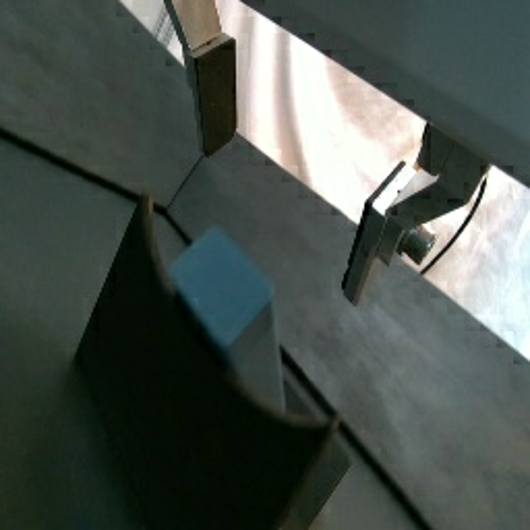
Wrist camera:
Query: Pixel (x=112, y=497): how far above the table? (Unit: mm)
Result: 0
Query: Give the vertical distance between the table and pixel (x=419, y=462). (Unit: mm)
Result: 28
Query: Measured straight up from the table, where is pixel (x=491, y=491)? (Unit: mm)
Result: 49
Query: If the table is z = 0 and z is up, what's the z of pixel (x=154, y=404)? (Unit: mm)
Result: 27
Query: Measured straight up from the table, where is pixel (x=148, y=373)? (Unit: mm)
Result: 31
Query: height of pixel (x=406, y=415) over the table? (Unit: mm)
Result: 44
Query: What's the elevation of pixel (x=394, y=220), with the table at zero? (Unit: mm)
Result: 124
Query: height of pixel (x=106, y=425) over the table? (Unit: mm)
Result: 0
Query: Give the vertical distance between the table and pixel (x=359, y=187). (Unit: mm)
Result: 200
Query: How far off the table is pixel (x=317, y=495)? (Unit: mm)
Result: 18
